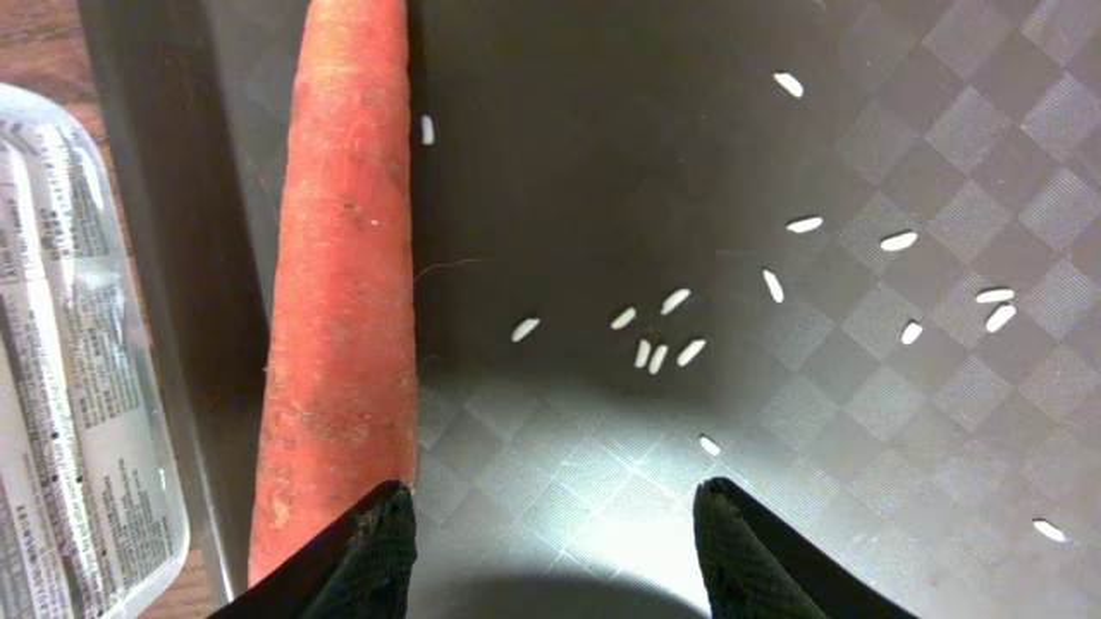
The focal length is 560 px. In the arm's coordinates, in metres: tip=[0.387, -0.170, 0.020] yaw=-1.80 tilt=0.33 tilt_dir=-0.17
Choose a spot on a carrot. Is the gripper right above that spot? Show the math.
Carrot: at (338, 429)
Where the gripper would land: (552, 453)
Gap right in the picture ~ -0.037 m
Gap up in the picture ~ 0.013 m
Picture right, in the arm's axes = (cos(yaw), sin(yaw)) = (cos(-1.80), sin(-1.80)) = (-0.227, -0.974)
Picture up, in the arm's axes = (-sin(yaw), cos(yaw)) = (0.974, -0.227)
Move = gap right * picture right + gap up * picture up = -0.037 * (-0.227, -0.974) + 0.013 * (0.974, -0.227) = (0.021, 0.033) m
Target = tip + move = (0.387, -0.170) + (0.021, 0.033) = (0.408, -0.137) m
Distance to move = sqrt(0.021**2 + 0.033**2) = 0.039 m
Lined up (within 0.02 m)? 0.039 >= 0.02, so no
